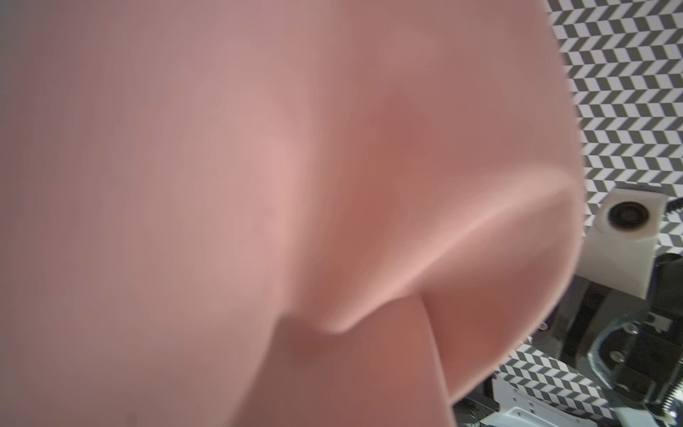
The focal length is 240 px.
Prompt: How much is the distance from the point at [609, 186] to the point at [642, 143]?
Options: 1.7 inches | 3.5 inches | 7.3 inches | 15.3 inches
Response: 3.5 inches

Prompt: Check whether the distance from the camera to the point at [643, 28] is below 10 inches.
Options: No | Yes
Response: No

Prompt: How far is the point at [578, 38] located from the point at [638, 140]?
Options: 17.9 inches | 4.3 inches | 2.1 inches | 8.7 inches
Response: 8.7 inches

Prompt: What's the distance from my viewpoint to the point at [638, 140]?
Options: 31.6 inches | 18.5 inches | 10.8 inches
Response: 18.5 inches

Prompt: Quick one: depth of the point at [604, 209]?
Options: 4.0 inches | 6.7 inches | 2.4 inches
Response: 6.7 inches

Prompt: What depth would a depth sensor at the camera report for the point at [642, 143]?
Options: 4.2 inches | 18.4 inches | 8.8 inches
Response: 18.4 inches

Prompt: What is the distance between the camera and the point at [573, 76]?
Options: 19.2 inches | 9.0 inches
Response: 19.2 inches

